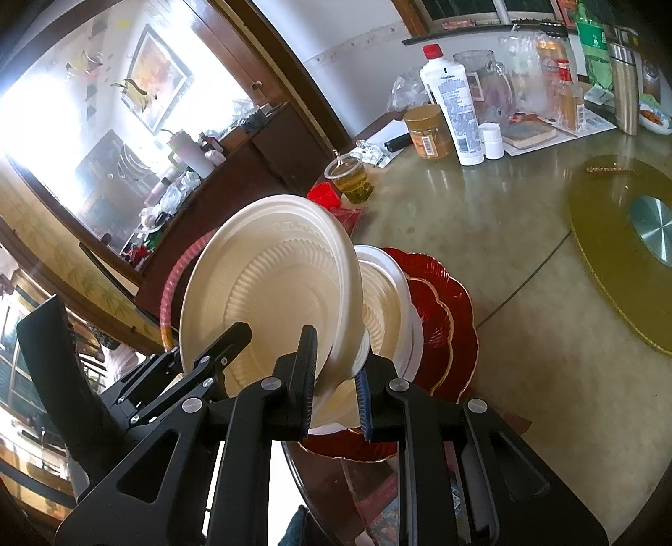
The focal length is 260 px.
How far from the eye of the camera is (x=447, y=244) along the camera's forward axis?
1.034 ft

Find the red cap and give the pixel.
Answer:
(432, 51)

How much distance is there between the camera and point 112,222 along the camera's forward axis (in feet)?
2.627

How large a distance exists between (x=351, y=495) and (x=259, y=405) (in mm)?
227

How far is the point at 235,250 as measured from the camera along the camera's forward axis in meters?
0.191

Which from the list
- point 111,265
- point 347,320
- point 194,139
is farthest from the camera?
point 194,139

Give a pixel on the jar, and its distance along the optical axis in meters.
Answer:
[429, 132], 0.339 meters

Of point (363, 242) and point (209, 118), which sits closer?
point (363, 242)

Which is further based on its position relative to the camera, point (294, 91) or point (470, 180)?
point (294, 91)

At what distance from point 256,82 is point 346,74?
2.055ft

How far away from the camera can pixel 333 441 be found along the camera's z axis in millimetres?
179

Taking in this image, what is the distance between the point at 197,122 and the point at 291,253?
1.435 meters

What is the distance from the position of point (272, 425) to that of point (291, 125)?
1.518 metres

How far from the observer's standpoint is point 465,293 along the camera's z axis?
189mm

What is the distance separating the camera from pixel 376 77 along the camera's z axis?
4.298 feet

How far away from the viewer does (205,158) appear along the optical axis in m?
0.985

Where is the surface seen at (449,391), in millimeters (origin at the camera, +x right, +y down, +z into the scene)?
(87, 86, 164)

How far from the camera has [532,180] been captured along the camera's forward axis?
0.284 metres

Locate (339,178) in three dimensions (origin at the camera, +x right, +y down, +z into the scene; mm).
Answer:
(13, -166, 426)
